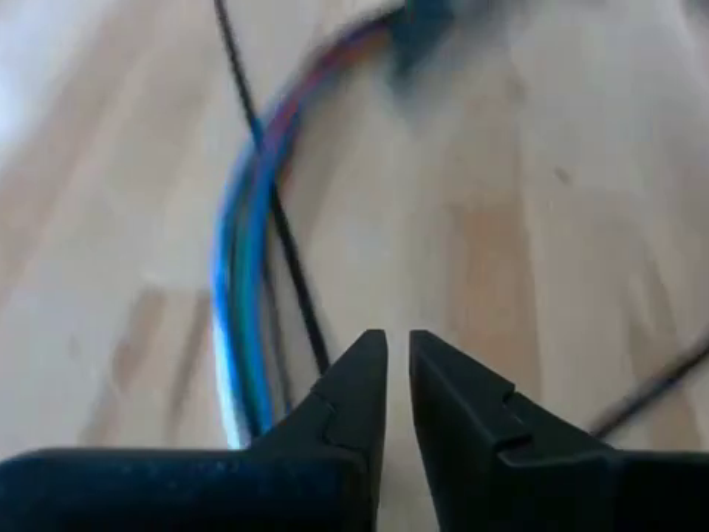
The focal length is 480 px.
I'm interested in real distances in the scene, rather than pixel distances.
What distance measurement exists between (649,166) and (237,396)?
7.08 inches

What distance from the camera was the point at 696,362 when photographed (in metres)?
0.148

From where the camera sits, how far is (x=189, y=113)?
0.695 ft

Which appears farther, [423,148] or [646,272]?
[423,148]

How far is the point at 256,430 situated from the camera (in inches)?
5.44

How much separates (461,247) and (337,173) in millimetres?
58

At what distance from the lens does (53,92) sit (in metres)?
0.221

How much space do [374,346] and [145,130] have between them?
0.165 meters

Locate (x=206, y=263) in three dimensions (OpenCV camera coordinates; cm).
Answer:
(-5.3, -0.1, 17.0)

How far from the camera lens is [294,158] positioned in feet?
0.644

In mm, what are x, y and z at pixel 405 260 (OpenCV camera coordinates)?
(18, -2, 170)

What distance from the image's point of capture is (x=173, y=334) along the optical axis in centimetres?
15.5

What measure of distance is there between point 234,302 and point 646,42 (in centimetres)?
23.4

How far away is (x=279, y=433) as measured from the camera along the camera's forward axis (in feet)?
0.197

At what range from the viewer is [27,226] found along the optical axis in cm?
17.9

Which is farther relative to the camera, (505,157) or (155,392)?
(505,157)

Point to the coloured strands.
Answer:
(248, 281)

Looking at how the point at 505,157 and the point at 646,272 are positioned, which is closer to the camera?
the point at 646,272
